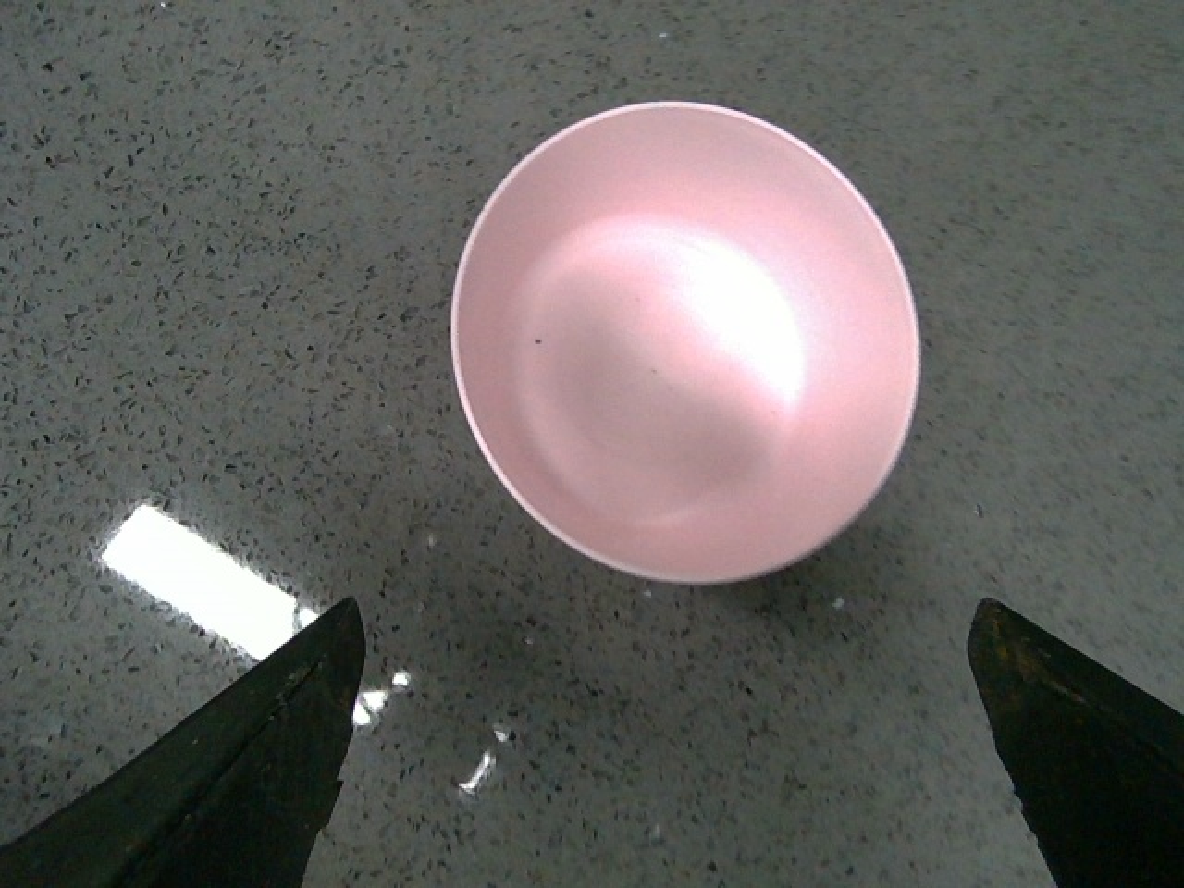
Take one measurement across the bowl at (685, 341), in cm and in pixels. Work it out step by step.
Physical size ≈ 12.1 cm
Opposite edges: (452, 343), (918, 343)
Apparent size = 918 - 452 = 466 px
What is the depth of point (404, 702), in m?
0.201
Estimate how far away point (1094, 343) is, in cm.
26.0
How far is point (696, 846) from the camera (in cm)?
21.2
